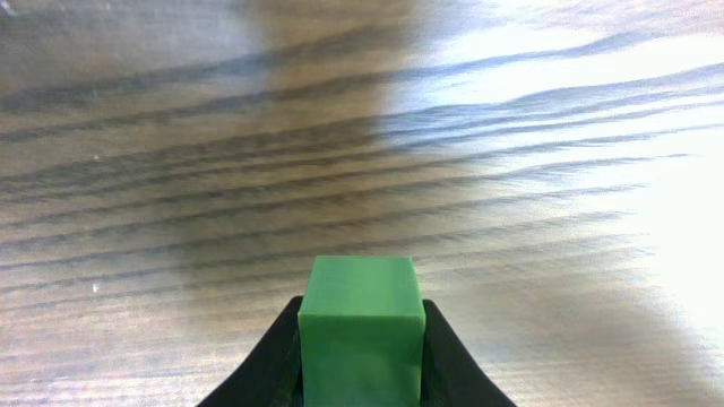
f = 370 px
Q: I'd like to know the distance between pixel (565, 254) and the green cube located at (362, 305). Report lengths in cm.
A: ~9.4 centimeters
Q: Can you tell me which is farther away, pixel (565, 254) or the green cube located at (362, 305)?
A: That's pixel (565, 254).
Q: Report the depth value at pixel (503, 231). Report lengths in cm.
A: 12.9 centimeters or so.
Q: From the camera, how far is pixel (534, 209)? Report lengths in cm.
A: 12.7 centimeters, roughly.
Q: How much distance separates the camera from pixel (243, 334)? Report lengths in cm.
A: The camera is 13.4 centimeters from pixel (243, 334).
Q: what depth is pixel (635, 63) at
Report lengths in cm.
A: 11.4 centimeters or so.
